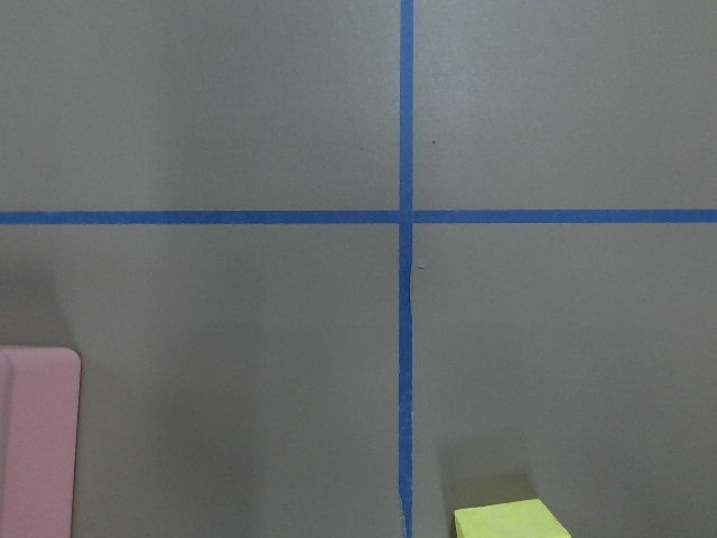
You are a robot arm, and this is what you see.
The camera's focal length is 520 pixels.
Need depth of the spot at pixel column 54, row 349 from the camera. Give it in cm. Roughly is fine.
Roughly 36 centimeters from the viewpoint.
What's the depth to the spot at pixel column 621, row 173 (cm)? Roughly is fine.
About 38 centimeters.
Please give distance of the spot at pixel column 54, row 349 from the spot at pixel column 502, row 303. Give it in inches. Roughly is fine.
Straight line: 12 inches.
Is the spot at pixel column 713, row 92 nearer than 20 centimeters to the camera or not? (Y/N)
N
